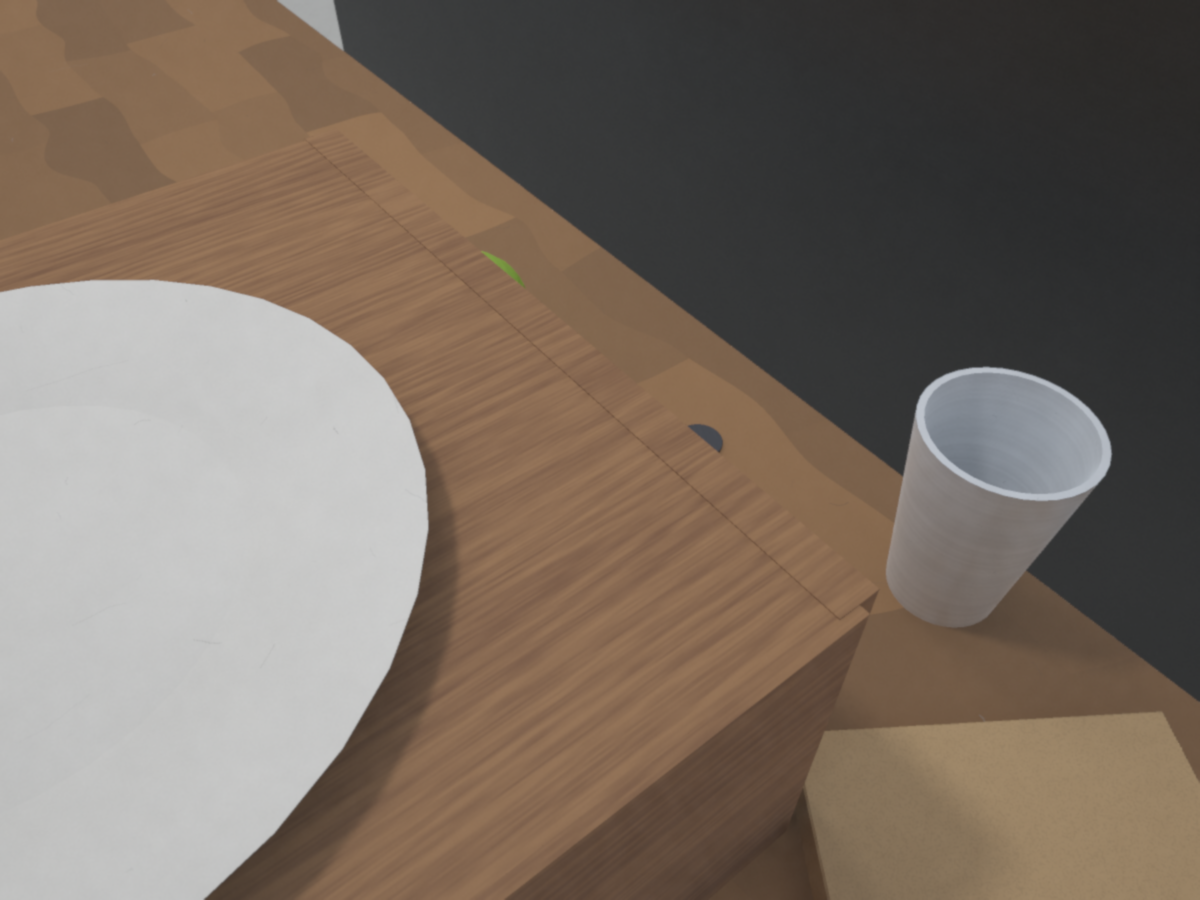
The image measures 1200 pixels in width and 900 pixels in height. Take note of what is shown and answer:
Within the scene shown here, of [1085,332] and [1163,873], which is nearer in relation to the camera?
[1163,873]

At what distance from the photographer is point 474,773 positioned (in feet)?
0.682

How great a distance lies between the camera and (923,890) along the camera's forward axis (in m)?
0.311

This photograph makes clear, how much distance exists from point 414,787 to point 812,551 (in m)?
0.120

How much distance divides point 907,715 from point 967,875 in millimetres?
74

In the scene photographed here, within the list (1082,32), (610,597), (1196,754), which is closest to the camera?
(610,597)

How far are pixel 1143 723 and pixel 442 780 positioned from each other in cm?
28.8

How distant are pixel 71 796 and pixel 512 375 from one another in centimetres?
16.7

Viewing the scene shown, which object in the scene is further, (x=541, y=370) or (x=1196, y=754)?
(x=1196, y=754)

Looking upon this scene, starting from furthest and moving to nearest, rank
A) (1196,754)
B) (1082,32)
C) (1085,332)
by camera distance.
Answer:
(1085,332), (1082,32), (1196,754)

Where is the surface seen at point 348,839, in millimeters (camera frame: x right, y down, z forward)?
(-55, 85, 198)

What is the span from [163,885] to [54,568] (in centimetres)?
10.3

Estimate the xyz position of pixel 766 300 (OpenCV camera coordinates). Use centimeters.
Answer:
(16.6, -14.9, 90.5)

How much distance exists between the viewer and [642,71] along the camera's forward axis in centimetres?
90.3

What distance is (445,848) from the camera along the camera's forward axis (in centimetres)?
19.7

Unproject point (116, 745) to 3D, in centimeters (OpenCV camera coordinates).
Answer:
(-11.1, 6.8, 20.8)

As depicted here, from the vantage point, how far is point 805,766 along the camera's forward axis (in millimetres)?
299

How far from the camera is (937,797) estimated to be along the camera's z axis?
333 millimetres

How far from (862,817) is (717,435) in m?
0.214

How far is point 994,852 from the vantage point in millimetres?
319

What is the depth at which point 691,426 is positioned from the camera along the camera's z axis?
492mm

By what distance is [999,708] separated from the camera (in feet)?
1.248

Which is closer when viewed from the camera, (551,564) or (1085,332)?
(551,564)
